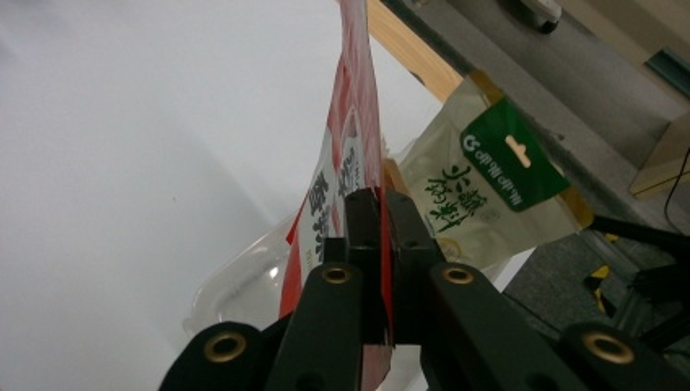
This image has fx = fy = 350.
For the green label near (502, 150), the width is 4.5 cm.
The maximum extent of the green label near (502, 150) is roughly 7.0 cm.
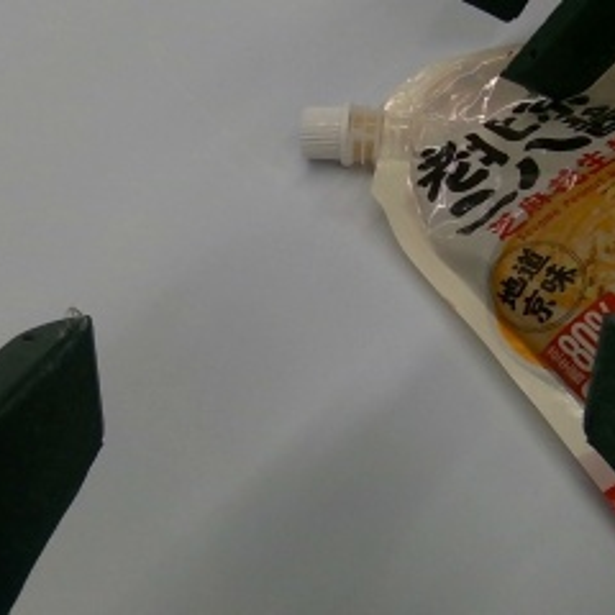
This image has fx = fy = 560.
For the white cap near (339, 129), the width is 1.7 cm.
The maximum extent of the white cap near (339, 129) is roughly 2.6 cm.
